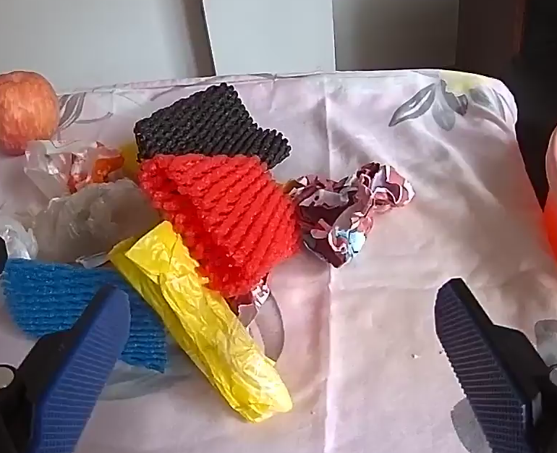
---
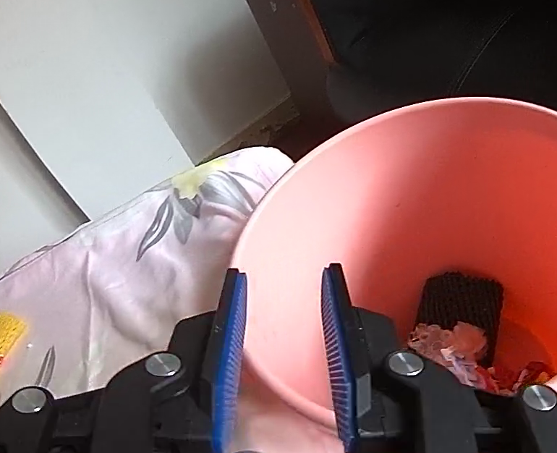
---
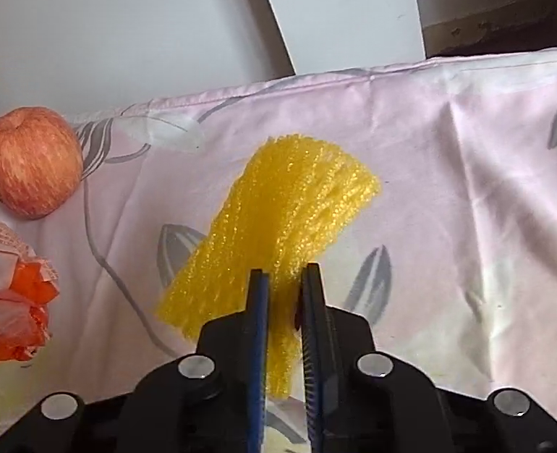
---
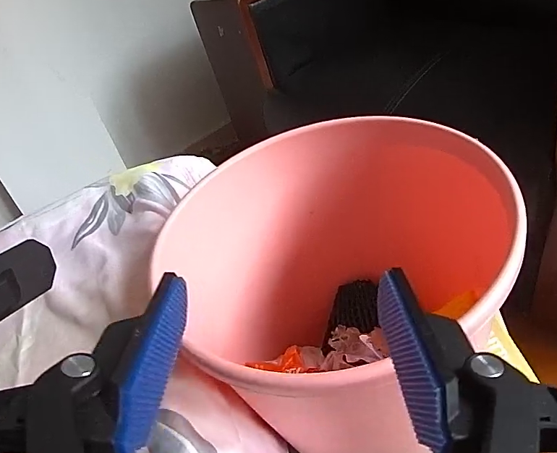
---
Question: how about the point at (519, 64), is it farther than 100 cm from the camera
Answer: No

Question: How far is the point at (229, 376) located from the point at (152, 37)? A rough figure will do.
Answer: 117 cm

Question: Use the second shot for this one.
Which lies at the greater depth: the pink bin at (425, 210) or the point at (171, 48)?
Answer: The point at (171, 48)

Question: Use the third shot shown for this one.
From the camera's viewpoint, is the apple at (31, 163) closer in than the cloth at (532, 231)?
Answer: No

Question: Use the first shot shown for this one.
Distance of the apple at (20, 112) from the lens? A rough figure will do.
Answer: 35 cm

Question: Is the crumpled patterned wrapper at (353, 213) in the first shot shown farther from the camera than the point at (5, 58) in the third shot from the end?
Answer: No

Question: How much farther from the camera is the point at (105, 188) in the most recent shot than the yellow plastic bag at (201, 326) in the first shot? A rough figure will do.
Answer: 23 cm

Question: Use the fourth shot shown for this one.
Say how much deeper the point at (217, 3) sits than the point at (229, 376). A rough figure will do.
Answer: 56 cm

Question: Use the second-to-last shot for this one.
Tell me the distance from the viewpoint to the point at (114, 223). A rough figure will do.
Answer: 28 cm

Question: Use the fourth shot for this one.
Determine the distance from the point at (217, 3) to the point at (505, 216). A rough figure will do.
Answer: 70 cm

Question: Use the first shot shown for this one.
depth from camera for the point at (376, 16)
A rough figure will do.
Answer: 114 cm

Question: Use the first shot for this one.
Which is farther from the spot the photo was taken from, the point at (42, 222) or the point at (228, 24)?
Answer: The point at (228, 24)

